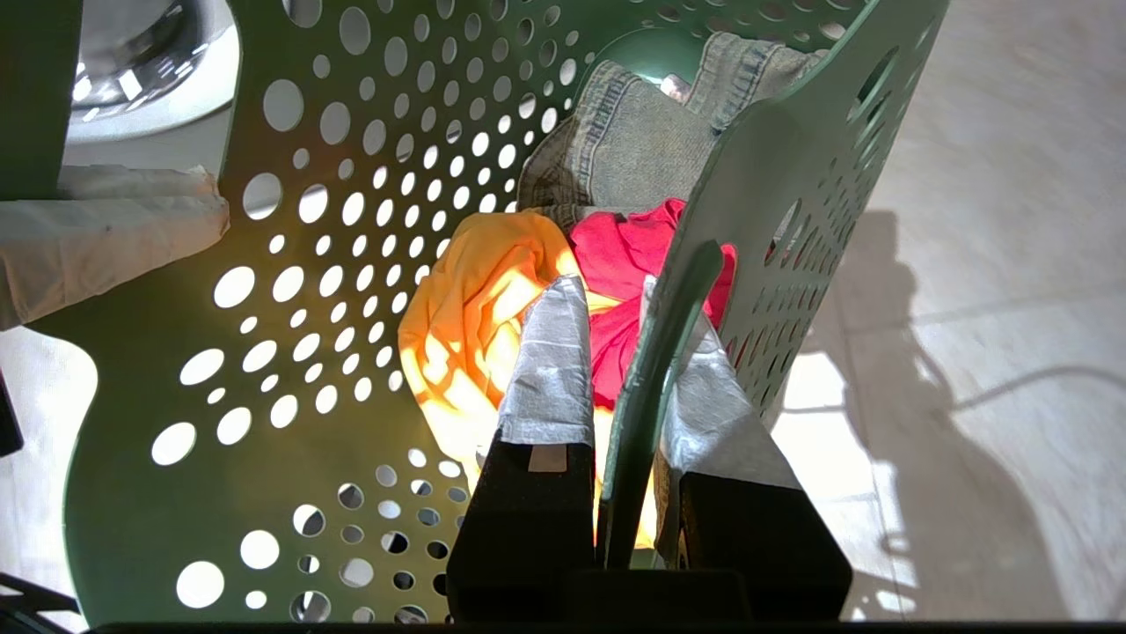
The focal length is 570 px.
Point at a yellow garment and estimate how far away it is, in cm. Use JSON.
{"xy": [506, 256], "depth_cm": 33.4}
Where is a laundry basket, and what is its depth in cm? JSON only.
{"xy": [267, 487], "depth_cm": 23.1}
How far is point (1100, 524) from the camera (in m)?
0.610
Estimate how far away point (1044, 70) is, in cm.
51.5
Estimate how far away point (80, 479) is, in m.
0.177
